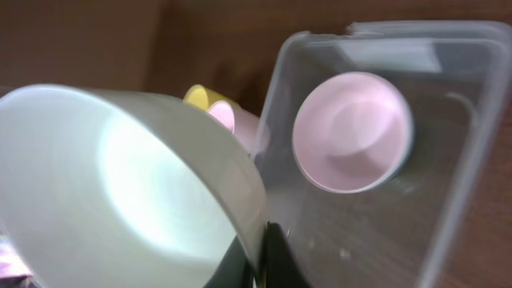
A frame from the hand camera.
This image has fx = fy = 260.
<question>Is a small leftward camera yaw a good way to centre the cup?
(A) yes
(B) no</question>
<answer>B</answer>
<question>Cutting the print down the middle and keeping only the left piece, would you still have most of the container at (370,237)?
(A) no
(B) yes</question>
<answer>A</answer>
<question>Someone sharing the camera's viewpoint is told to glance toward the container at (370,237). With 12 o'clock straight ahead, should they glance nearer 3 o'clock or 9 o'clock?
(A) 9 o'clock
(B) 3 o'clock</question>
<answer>B</answer>
